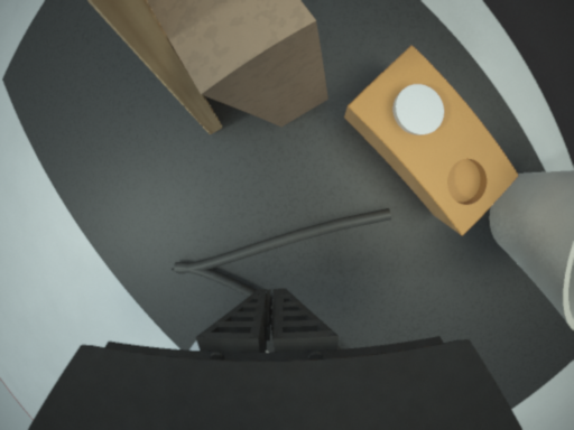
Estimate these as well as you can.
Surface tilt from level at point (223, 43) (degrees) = 0°
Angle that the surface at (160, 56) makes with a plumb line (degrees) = 0°
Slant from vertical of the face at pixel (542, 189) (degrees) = 7°
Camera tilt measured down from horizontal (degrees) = 75°
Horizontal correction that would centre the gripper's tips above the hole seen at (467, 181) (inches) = 4 inches
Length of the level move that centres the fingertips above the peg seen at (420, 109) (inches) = 4 inches
